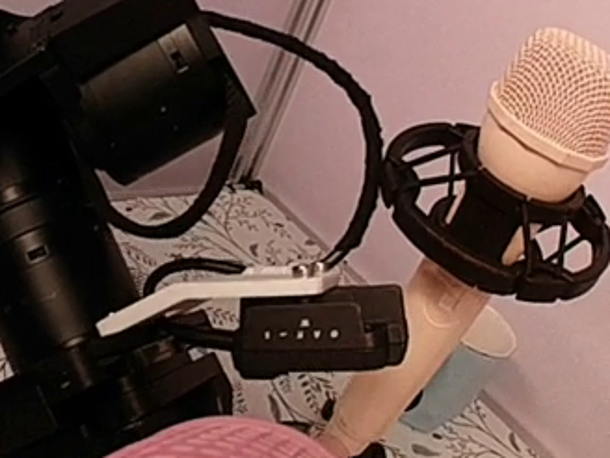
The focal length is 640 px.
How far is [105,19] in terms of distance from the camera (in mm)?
188

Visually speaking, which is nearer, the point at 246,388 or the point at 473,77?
the point at 246,388

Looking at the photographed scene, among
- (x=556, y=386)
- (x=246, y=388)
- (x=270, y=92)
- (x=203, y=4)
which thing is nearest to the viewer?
(x=246, y=388)

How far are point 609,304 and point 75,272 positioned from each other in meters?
0.531

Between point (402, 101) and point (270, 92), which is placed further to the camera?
point (270, 92)

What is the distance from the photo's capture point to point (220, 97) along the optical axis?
211mm

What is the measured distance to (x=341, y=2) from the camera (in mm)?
747

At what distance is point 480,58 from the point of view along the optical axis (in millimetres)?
636

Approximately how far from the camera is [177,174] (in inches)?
31.54

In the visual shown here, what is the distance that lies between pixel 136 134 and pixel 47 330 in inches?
2.85

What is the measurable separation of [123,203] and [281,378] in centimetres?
26.4

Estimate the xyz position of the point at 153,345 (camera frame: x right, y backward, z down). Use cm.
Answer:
(-4.9, -20.3, 3.9)

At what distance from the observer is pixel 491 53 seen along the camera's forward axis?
0.628 meters

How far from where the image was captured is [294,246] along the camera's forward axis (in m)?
0.736

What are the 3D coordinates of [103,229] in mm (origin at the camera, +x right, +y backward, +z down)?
(-72, -218, 1)

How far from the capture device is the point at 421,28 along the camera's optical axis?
680mm

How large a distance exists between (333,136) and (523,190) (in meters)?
0.570

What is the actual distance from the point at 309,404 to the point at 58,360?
37.5 centimetres

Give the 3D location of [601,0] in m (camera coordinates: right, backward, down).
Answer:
(0.292, -0.541, -0.210)

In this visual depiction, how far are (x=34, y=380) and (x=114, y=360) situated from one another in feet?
0.085

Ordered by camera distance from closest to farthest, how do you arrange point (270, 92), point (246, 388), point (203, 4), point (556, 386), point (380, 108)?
point (246, 388)
point (556, 386)
point (203, 4)
point (380, 108)
point (270, 92)

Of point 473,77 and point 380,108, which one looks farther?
point 380,108

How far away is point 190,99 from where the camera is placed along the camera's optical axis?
207 millimetres
